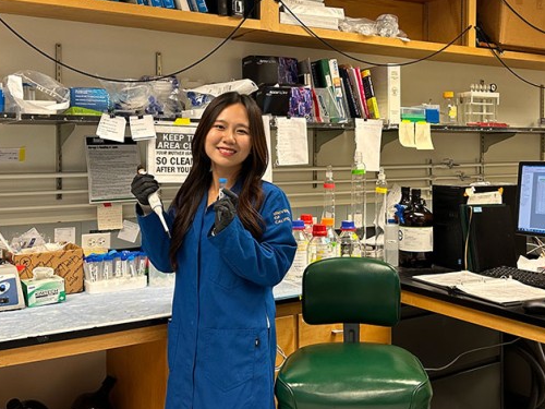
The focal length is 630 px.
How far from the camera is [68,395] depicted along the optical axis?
2.52 metres

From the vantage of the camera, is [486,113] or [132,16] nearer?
[132,16]

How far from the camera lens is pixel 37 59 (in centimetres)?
238

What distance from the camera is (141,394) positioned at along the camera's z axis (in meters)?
2.24

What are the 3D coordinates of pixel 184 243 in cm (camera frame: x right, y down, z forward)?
(-25, 11, 186)

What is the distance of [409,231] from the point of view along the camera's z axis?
259 cm

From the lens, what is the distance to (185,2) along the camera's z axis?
7.68 feet

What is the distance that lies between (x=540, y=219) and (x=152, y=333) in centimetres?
146

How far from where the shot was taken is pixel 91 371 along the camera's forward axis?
8.38 ft

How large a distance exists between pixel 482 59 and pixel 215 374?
2.34 m

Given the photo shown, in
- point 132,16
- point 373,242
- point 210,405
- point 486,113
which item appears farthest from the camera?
point 486,113

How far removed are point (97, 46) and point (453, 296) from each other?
5.33 feet

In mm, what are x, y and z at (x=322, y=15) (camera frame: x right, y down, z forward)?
(211, -798, 2643)

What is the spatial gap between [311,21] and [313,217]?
0.86m

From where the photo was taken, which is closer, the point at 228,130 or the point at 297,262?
the point at 228,130

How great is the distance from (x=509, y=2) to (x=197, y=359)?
2.42 meters

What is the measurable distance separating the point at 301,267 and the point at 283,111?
628mm

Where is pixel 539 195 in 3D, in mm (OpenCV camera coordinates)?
(1011, -33, 2334)

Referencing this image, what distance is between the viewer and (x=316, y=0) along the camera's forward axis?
2.67 m

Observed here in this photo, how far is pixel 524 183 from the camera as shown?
2396 mm

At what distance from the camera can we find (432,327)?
8.46ft

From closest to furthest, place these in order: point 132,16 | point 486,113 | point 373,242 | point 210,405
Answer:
point 210,405 < point 132,16 < point 373,242 < point 486,113

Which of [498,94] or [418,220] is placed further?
[498,94]
